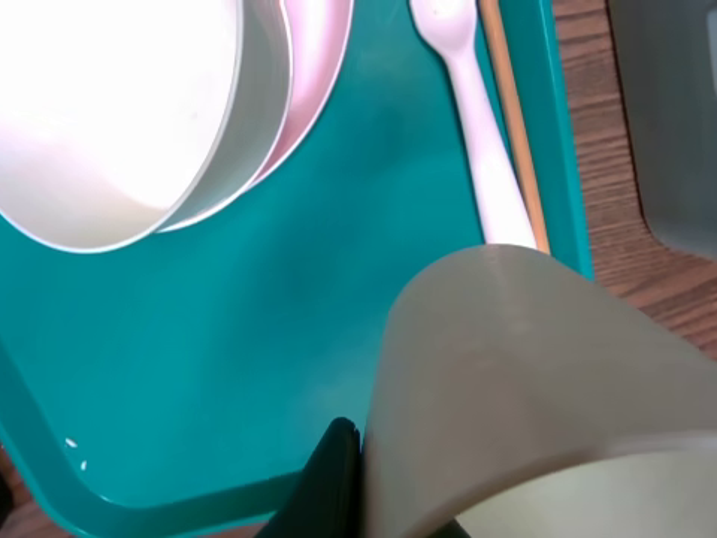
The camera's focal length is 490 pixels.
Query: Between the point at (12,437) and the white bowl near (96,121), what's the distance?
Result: 0.171 m
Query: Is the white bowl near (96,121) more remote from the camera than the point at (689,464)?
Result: Yes
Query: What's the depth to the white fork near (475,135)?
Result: 0.210 m
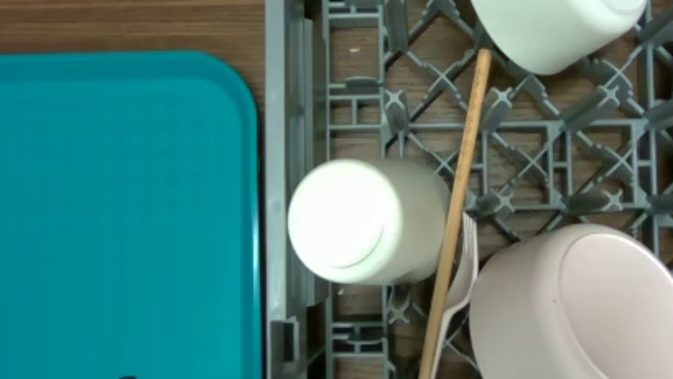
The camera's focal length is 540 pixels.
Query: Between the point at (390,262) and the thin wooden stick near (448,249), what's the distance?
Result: 0.055 m
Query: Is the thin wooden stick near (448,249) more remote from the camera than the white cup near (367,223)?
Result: Yes
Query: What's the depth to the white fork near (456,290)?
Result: 0.284 m
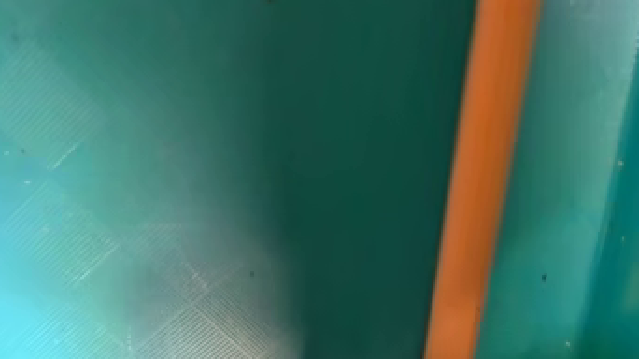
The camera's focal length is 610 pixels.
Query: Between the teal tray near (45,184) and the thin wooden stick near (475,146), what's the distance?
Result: 0.057 m
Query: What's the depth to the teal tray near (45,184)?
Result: 0.088 m
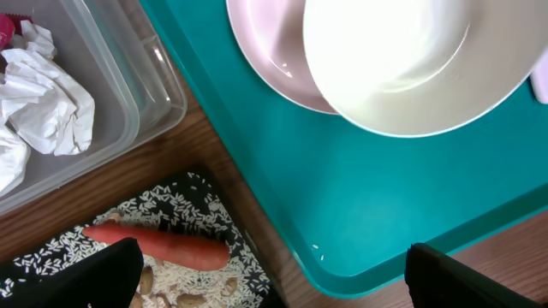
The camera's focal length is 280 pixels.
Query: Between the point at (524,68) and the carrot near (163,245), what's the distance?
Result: 0.298 m
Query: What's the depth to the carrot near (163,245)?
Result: 0.245 m
